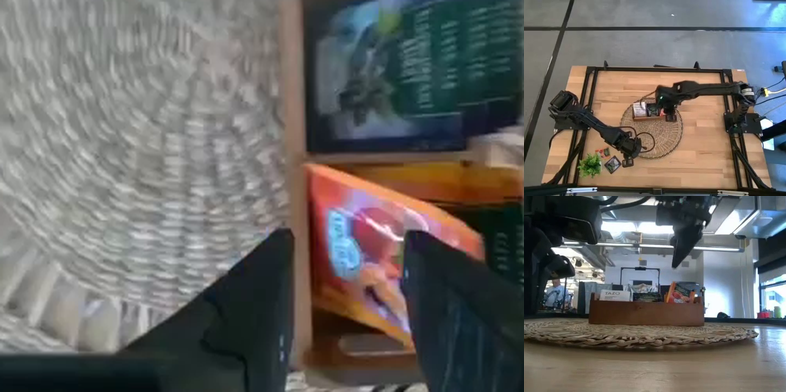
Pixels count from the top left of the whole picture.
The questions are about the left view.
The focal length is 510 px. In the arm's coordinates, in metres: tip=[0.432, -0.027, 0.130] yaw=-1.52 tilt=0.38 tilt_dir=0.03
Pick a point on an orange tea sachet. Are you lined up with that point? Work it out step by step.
Orange tea sachet: pixel (385, 260)
Spot straight below the gripper: (329, 239)
Error right in the image: about 0.019 m
Error up in the image: about -0.006 m
Image right, in the arm's axes = (cos(yaw), sin(yaw)) = (cos(-1.52), sin(-1.52)) = (0.051, -0.999)
Image up, in the arm's axes = (-sin(yaw), cos(yaw)) = (0.999, 0.051)
Move = error right * image right + error up * image up = 0.019 * (0.051, -0.999) + (-0.006) * (0.999, 0.051) = (-0.005, -0.019) m
Target = tip + move = (0.432, -0.027) + (-0.005, -0.019) = (0.427, -0.046) m
Length of the move = sqrt((-0.005)^2 + (-0.019)^2) = 0.01965 m
Lined up (within 0.02 m)? 0.01965 < 0.02, so yes
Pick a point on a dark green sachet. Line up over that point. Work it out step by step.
Dark green sachet: pixel (430, 61)
Spot straight below the gripper: (329, 239)
Error right in the image: about 0.035 m
Error up in the image: about 0.064 m
Image right, in the arm's axes = (cos(yaw), sin(yaw)) = (cos(-1.52), sin(-1.52)) = (0.051, -0.999)
Image up, in the arm's axes = (-sin(yaw), cos(yaw)) = (0.999, 0.051)
Move = error right * image right + error up * image up = 0.035 * (0.051, -0.999) + 0.064 * (0.999, 0.051) = (0.066, -0.032) m
Target = tip + move = (0.432, -0.027) + (0.066, -0.032) = (0.498, -0.059) m
Length of the move = sqrt(0.066^2 + (-0.032)^2) = 0.073 m
Lined up before the move (within 0.02 m)? 0.073 >= 0.02, so no
